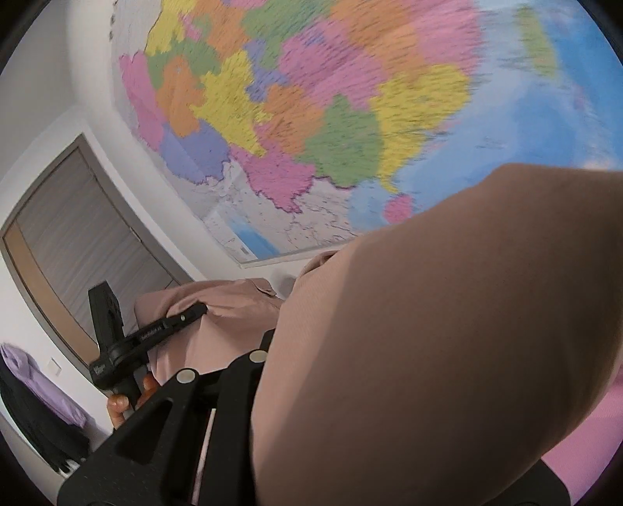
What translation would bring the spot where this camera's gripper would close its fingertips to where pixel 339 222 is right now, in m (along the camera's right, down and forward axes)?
(0.030, -0.074, 0.132)

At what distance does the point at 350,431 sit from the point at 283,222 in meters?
0.302

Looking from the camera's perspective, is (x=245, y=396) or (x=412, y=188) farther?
(x=412, y=188)

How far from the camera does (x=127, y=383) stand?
0.566 feet

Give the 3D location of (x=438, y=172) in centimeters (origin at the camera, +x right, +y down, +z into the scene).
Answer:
(9.2, -6.0, 14.8)

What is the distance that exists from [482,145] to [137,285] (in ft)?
4.477

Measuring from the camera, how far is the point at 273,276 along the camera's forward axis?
52.1cm

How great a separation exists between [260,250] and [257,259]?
0.052 m

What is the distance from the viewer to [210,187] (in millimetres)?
382

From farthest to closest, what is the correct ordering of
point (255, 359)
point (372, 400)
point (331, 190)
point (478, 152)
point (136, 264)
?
point (136, 264) > point (331, 190) > point (478, 152) > point (255, 359) > point (372, 400)

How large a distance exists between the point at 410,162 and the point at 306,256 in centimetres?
23.4

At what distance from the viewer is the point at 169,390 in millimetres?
61

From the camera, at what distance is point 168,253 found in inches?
43.63

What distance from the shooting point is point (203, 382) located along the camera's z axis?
0.072 meters

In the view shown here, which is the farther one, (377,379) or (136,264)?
(136,264)

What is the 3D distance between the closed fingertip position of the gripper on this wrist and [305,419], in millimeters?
81

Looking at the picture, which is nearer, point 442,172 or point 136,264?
point 442,172

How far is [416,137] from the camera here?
13.9cm

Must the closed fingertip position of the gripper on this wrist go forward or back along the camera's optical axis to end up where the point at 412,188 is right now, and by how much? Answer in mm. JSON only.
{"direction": "forward", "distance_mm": 44}

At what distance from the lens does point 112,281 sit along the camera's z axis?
3.019 ft

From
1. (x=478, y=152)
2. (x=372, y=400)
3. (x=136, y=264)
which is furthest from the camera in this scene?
(x=136, y=264)

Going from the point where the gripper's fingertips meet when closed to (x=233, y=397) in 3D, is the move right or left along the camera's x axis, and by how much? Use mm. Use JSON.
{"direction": "left", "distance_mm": 23}

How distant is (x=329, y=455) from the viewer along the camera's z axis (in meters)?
0.040

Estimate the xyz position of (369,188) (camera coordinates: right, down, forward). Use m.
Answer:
(0.052, -0.060, 0.202)

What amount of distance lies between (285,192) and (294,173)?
3.8 cm

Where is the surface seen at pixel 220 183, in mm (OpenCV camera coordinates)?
(-143, -116, 354)
